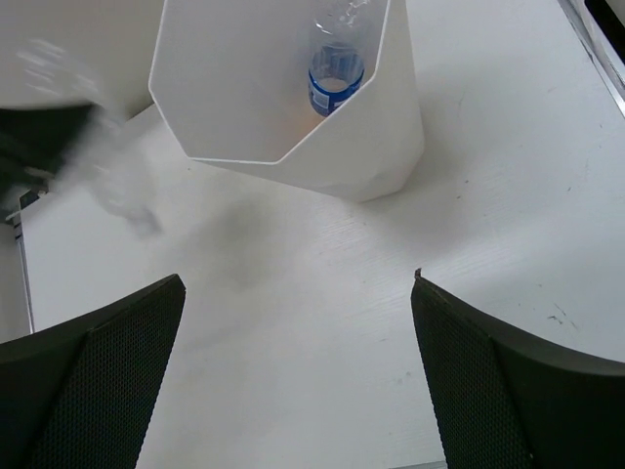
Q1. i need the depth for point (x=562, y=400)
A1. 6 cm

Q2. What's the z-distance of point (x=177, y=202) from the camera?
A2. 69 cm

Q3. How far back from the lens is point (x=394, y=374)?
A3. 50 cm

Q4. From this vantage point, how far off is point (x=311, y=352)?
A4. 55 cm

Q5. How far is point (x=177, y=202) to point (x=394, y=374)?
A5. 47 cm

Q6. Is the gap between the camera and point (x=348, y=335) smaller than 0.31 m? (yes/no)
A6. no

